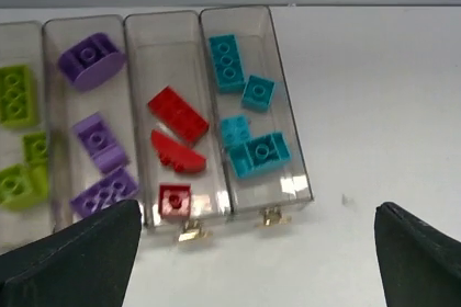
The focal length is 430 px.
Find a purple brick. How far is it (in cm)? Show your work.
Pixel: (94, 60)
Opposite edges: (68, 78), (114, 45)
Span in the image = √((114 − 68)² + (78 − 45)²) = 57 px
Physical span ≈ 5.9 cm
Depth = focal length × physical span ÷ span in the image = 430 × 5.9 ÷ 57 = 44.5 cm
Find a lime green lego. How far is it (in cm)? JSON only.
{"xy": [17, 104], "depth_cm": 44.2}
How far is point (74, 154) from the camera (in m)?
0.456
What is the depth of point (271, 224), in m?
0.426
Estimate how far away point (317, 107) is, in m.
0.515
